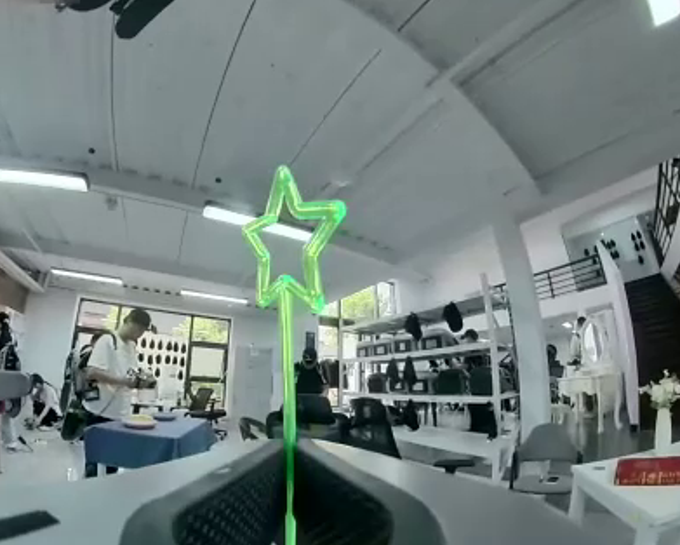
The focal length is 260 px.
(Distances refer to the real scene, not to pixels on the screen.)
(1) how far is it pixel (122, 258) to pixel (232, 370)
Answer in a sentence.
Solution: Measured point to point, pixel (122, 258) and pixel (232, 370) are 333 cm apart.
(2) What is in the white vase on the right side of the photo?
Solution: The white vase holds a bunch of pale flowers.
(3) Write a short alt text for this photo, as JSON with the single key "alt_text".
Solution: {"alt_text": "A wide view of a bright indoor workspace with shelves, chairs, tables and people in the background."}
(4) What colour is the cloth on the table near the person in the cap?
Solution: The cloth is blue.
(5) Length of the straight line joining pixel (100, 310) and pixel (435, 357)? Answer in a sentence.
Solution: Going straight from pixel (100, 310) to pixel (435, 357) covers 624 cm.
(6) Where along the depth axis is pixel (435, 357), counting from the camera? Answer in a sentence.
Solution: From the lens, pixel (435, 357) is about 264 cm away.
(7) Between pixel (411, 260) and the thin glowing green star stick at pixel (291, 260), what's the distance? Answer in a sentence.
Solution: The actual distance between pixel (411, 260) and the thin glowing green star stick at pixel (291, 260) is close to 173 cm.
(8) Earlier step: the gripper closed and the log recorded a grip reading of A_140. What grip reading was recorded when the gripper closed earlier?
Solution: The recorded grip reading was A_140.
